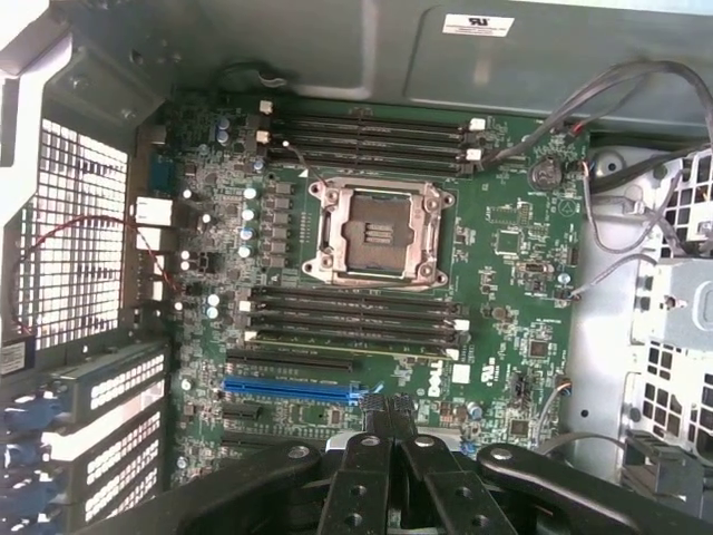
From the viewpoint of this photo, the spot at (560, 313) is 315 mm away.
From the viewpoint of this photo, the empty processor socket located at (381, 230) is 313 mm away.
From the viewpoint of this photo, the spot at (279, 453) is 100 mm away.
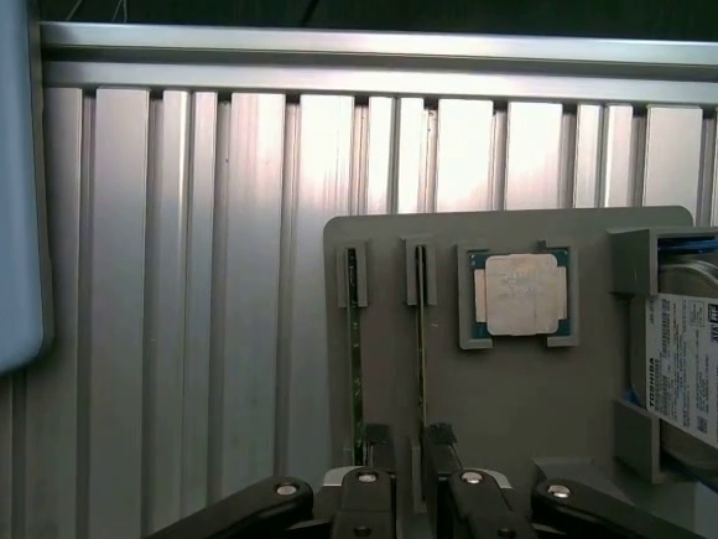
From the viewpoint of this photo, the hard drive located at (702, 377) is 202 mm away.
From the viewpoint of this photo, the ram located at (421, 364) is 258 mm away.
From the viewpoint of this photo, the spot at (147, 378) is 287 mm away.
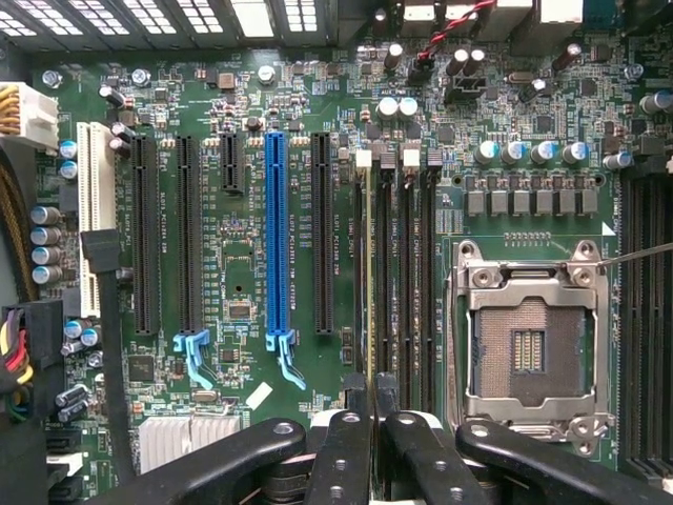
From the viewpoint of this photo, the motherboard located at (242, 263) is 195 mm away.
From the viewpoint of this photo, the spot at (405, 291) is 193 mm away.
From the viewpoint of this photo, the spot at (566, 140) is 193 mm away.
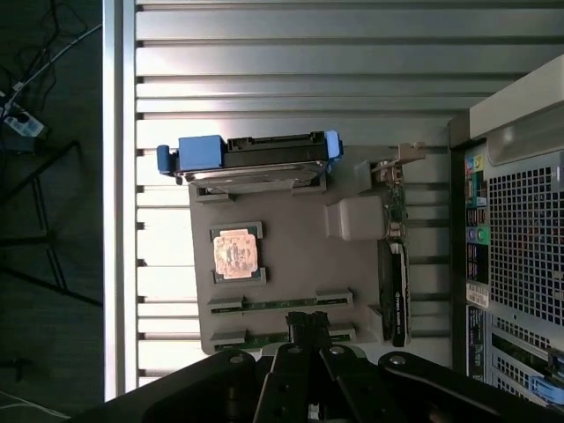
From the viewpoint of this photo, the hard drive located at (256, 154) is 220 mm away.
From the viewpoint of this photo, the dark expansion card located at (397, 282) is 292 mm away.
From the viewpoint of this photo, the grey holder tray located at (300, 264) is 363 mm away.
